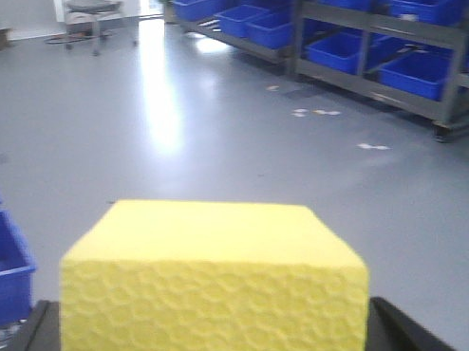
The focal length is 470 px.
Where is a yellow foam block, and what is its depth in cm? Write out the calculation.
Position in the image: (211, 277)
Edge pixels: (61, 323), (365, 323)
Size in the image = 365 − 61 = 304 px
Actual size ≈ 5.2 cm
Distance from the camera = focal length × actual size / size in the image = 470 × 5.2 / 304 = 8.0 cm
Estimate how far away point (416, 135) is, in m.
2.653
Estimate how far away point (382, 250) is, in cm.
177.0
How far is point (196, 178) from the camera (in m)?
2.320
